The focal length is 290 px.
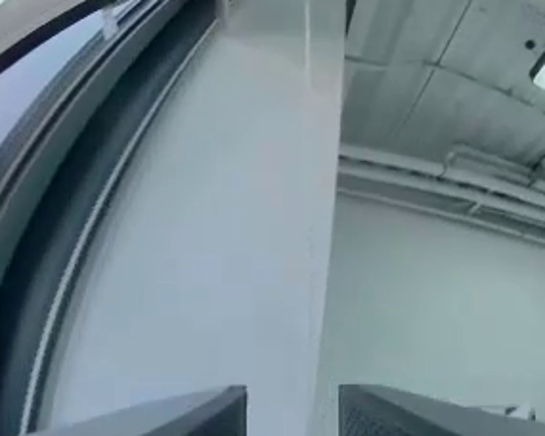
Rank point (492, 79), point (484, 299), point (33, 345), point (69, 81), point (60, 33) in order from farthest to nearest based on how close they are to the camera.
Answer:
point (484, 299), point (492, 79), point (60, 33), point (69, 81), point (33, 345)

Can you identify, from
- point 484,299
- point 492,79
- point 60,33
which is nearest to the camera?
point 60,33

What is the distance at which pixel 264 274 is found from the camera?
252 mm

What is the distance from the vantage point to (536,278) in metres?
1.901

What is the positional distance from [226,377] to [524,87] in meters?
2.172

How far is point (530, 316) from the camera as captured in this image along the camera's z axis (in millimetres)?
1727

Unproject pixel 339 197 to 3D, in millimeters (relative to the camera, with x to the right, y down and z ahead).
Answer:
(496, -154, 2122)

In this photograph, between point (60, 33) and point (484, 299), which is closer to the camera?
point (60, 33)

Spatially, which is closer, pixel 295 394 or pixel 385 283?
pixel 295 394

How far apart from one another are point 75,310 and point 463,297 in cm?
224.9

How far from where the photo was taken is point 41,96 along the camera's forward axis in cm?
30.3

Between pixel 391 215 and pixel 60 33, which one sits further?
pixel 391 215

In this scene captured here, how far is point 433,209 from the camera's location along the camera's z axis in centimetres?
205.4

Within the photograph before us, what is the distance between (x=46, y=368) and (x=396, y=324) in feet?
6.088

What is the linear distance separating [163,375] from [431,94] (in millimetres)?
2011

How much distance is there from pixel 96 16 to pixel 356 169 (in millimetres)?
1715

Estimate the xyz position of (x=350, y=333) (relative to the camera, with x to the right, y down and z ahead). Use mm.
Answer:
(473, 696, 1620)

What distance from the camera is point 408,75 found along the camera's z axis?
156.8 cm

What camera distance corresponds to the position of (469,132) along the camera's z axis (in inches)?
70.09

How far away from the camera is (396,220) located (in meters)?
2.062

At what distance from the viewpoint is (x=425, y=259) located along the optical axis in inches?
75.47

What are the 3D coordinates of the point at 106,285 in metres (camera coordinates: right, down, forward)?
(-0.151, 0.059, 0.239)

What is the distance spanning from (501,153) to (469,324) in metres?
1.300
